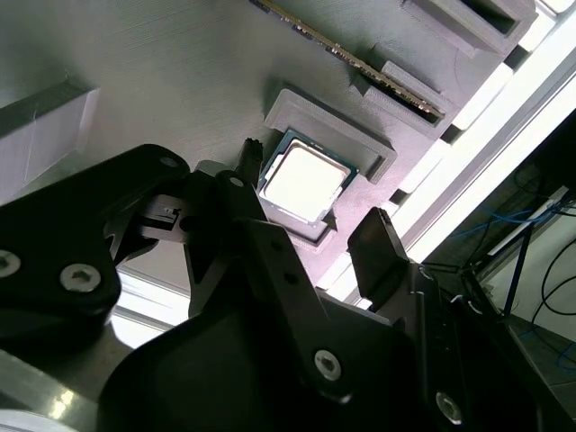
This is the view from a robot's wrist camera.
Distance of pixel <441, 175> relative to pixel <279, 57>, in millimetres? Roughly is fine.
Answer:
About 102 millimetres apart.
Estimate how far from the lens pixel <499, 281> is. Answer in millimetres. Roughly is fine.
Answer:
Looks like 1190 millimetres.
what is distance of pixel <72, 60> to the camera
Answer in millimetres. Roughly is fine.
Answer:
Close to 145 millimetres.
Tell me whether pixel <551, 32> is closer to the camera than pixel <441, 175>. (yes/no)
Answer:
Yes
